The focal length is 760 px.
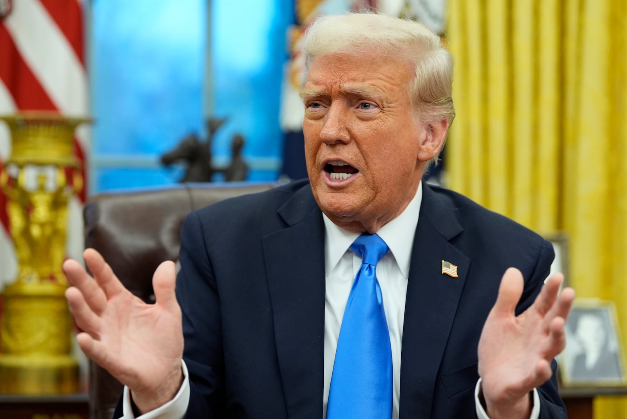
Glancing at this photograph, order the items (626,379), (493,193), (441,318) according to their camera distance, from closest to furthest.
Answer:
(441,318) → (626,379) → (493,193)

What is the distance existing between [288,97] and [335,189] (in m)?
1.90

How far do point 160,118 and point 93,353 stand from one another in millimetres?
2649

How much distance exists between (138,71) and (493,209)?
181 cm

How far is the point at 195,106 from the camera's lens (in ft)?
12.3

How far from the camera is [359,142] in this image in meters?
1.68

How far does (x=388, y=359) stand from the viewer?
1.59 meters

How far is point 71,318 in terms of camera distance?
2.71m

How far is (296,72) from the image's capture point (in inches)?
136

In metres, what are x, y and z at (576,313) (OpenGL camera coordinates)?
(0.96, -0.38, -2.78)

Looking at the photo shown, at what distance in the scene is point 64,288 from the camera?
2.73 meters

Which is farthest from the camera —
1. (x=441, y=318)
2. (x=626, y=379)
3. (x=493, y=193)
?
(x=493, y=193)

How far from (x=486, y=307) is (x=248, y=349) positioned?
0.53m

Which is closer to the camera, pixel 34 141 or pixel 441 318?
pixel 441 318

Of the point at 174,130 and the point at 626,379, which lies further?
the point at 174,130

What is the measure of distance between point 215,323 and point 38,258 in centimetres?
131

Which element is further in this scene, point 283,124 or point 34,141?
point 283,124

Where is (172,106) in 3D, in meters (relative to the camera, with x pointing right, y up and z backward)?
(-0.69, 0.51, -3.76)

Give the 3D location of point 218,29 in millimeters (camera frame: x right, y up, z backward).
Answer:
(-468, 883, -3748)

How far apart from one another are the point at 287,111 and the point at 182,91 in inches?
23.8

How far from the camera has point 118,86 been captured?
3.68m

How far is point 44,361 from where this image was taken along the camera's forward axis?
2.62 m

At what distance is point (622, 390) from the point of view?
2.56 metres
